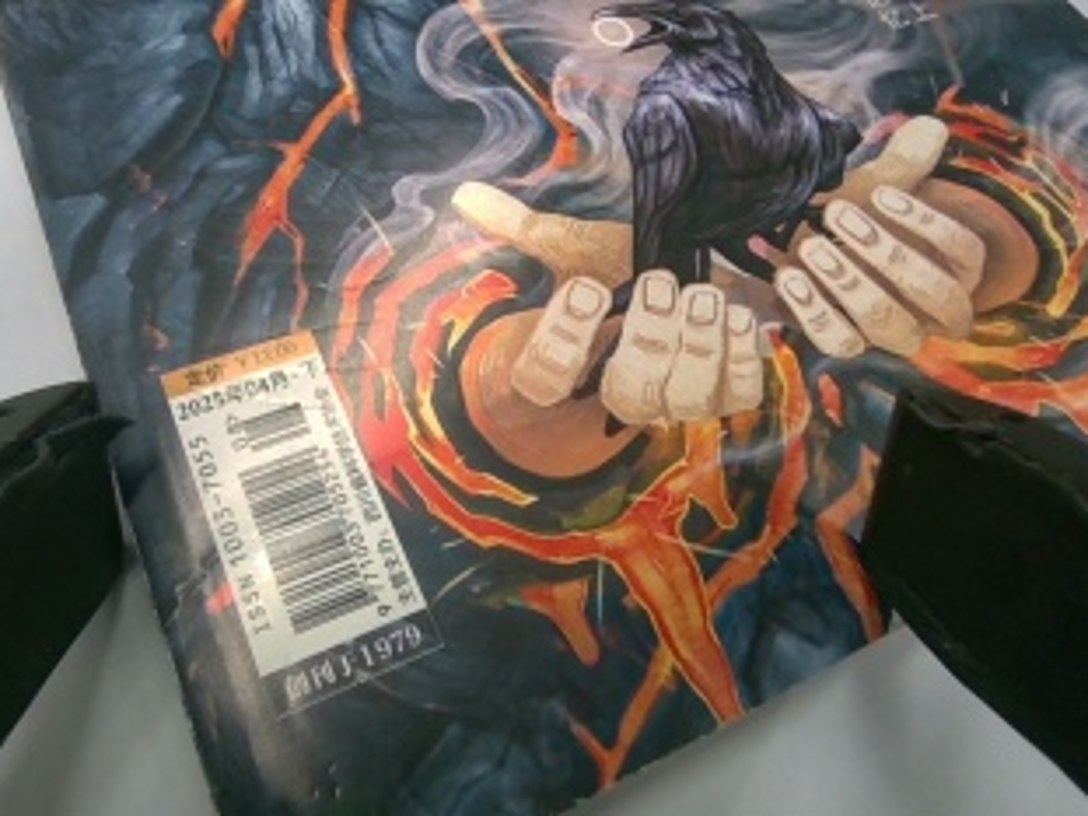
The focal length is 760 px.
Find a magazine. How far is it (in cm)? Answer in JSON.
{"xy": [523, 267], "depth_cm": 10.7}
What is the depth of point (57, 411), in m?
0.082
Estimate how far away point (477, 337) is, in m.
0.102
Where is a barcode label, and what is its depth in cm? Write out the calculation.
Pixel: (327, 600)
Edges: (228, 358), (361, 682)
Size in pixels = sqrt((361 - 228)^2 + (682 - 358)^2) = 350 px
Actual size: about 4.4 cm
Distance from the camera = focal length * actual size / size in pixels = 760 * 4.4 / 350 = 9.6 cm
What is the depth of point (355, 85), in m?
0.121
